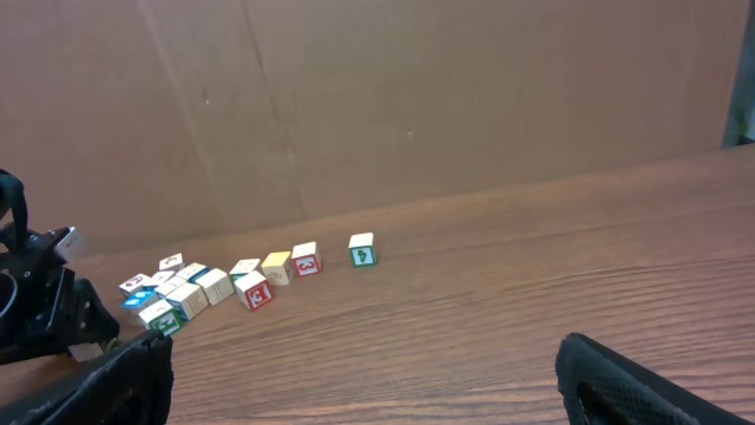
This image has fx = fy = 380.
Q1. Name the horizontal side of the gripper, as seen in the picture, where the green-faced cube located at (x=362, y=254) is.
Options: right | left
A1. left

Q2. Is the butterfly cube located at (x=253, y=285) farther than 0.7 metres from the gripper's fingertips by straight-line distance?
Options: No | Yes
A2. No

